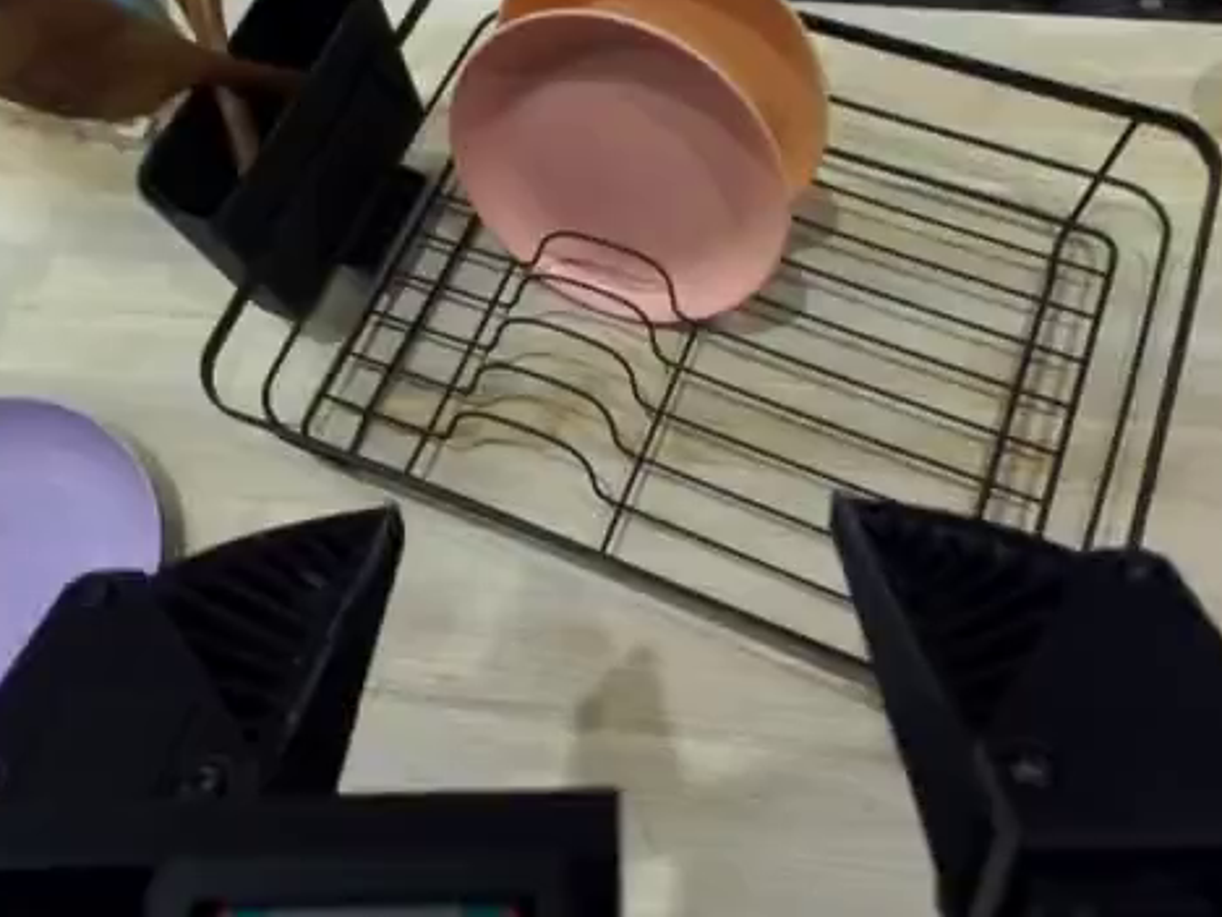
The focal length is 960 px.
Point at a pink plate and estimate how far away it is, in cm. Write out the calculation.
Position in the image: (612, 142)
Edges: (479, 52), (763, 282)
Apparent size = √((763 − 479)² + (282 − 52)²) = 365 px
True size ≈ 17.3 cm
Depth = focal length × true size ÷ apparent size = 960 × 17.3 ÷ 365 = 45.5 cm
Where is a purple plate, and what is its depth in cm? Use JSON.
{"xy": [9, 497], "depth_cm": 51.0}
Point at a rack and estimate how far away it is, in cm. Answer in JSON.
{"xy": [943, 367], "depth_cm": 51.1}
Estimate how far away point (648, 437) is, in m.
0.503
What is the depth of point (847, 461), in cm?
49.5
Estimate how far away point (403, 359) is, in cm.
53.0
